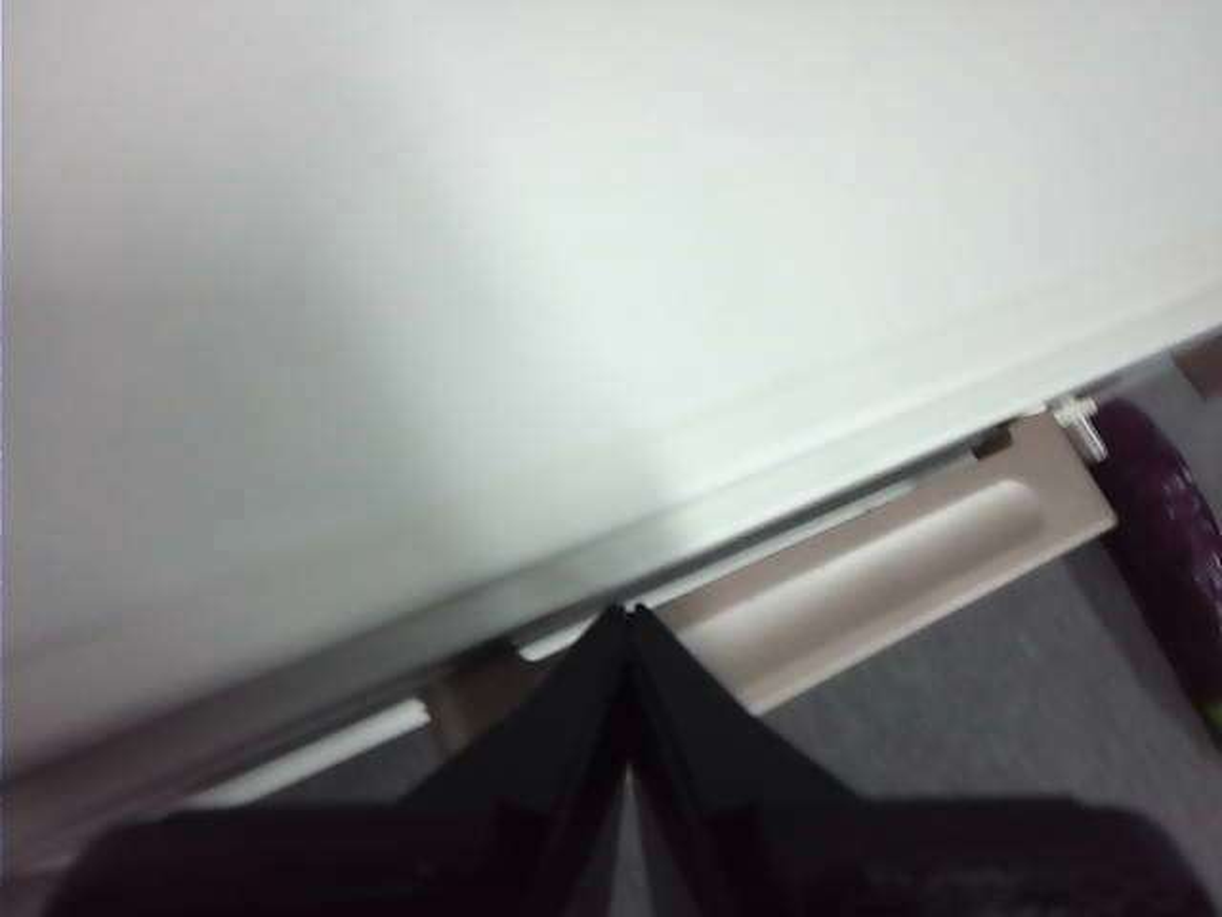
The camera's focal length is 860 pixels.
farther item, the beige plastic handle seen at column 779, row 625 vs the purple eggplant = The purple eggplant.
